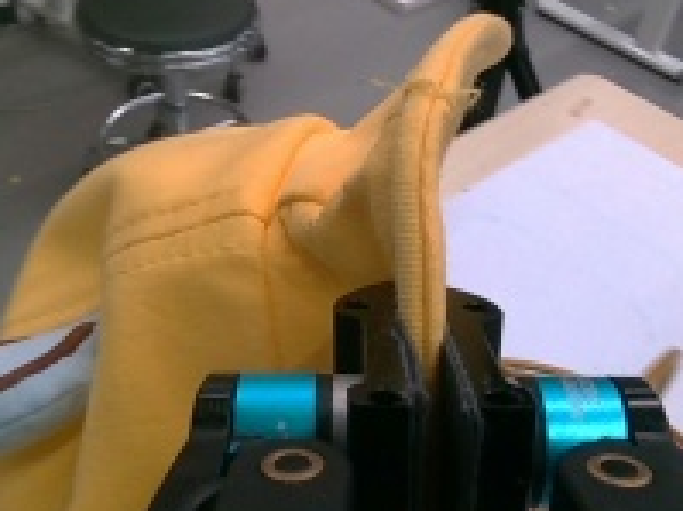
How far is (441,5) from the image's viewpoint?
7.785 ft

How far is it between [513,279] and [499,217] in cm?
7.3

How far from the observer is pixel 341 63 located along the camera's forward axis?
6.779ft

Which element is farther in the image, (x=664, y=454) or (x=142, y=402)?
(x=142, y=402)

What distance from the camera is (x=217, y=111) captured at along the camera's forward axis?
5.433 feet

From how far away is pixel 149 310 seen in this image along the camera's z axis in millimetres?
146

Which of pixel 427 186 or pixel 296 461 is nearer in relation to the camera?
pixel 296 461

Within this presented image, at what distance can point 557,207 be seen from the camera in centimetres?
64.9

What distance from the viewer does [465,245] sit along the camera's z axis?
60.2 cm

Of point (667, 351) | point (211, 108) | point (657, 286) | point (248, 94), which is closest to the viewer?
point (667, 351)

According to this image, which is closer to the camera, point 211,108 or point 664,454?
point 664,454

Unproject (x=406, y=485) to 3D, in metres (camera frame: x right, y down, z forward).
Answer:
(0.007, 0.025, 0.081)

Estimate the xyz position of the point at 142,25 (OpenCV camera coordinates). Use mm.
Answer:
(-330, -379, 1264)

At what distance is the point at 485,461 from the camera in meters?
0.079

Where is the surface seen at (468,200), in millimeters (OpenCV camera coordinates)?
(108, -46, 643)

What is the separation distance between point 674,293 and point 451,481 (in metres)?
0.559

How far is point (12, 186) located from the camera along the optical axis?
5.201ft

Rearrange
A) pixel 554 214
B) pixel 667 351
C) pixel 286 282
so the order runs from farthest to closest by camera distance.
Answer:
pixel 554 214
pixel 667 351
pixel 286 282

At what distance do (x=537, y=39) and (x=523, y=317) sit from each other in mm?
1883

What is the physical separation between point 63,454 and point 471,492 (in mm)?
135

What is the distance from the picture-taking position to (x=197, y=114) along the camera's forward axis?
1.617 metres

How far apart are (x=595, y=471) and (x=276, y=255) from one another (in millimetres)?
81

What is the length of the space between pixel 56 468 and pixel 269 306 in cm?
8.4
